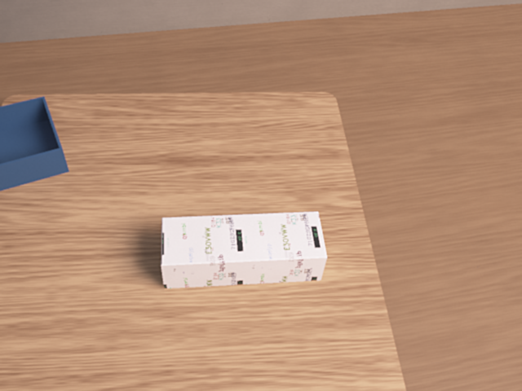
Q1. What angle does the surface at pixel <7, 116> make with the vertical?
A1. Around 0°

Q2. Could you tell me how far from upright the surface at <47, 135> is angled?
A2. Around 90°

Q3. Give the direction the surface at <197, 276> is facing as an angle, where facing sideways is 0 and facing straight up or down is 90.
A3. Around 0°

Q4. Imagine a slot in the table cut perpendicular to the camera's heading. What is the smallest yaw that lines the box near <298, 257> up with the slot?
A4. Around 5°

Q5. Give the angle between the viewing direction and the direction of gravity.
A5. Around 39°

